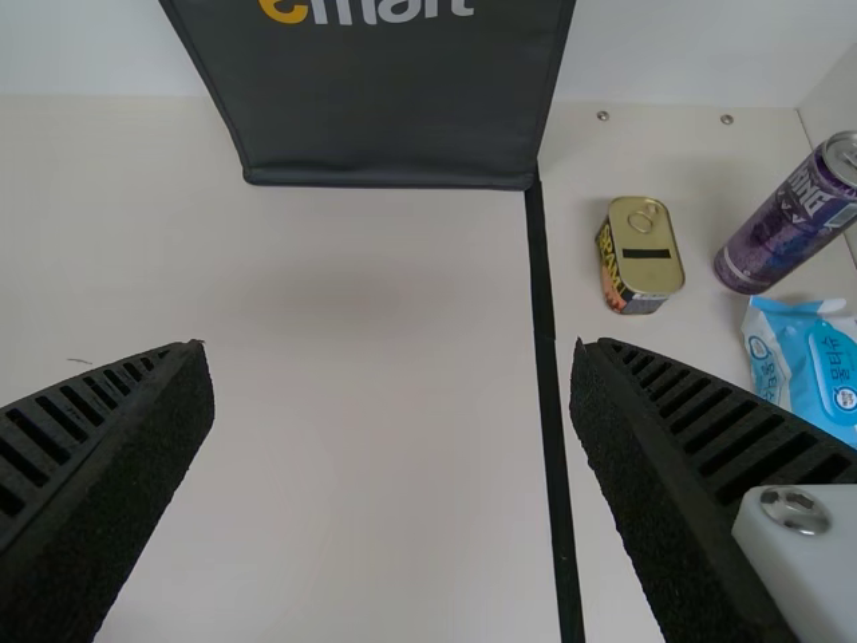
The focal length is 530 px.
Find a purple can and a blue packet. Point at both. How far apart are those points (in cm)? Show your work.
Purple can: pixel (810, 208), depth ≈ 38.5 cm
Blue packet: pixel (801, 347), depth ≈ 41.4 cm
Difference across the image ≈ 10.5 cm
Depth difference = 41.4 - 38.5 = 2.9 cm
Straight-line distance = sqrt(difference across the image^2 + depth difference^2) = sqrt(10.5^2 + 2.9^2) = 10.9 cm
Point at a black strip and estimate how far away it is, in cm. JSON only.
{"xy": [537, 235], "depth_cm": 51.8}
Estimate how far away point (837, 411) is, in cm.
39.3
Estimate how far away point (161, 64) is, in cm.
55.7
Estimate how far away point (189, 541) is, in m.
0.398
